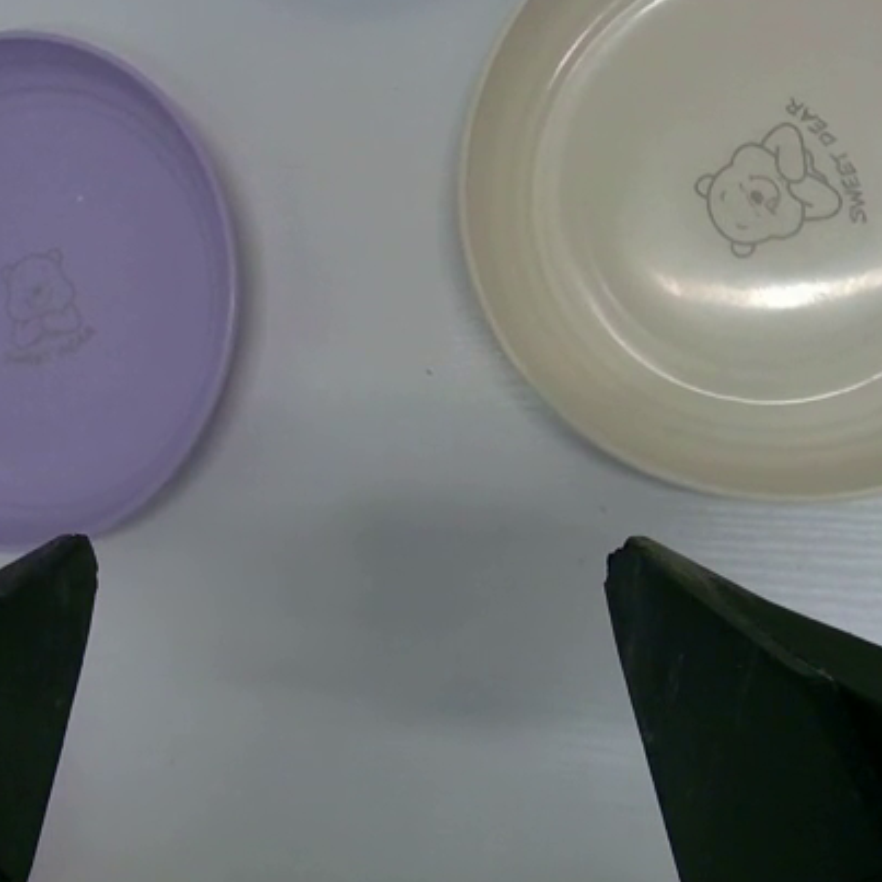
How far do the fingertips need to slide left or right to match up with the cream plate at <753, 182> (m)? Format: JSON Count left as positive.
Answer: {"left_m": -0.130}
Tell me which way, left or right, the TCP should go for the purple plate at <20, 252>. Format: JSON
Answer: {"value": "left"}
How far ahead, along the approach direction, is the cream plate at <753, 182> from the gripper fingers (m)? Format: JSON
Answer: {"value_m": 0.158}
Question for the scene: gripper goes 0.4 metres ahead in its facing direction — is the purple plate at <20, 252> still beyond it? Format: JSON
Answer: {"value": false}
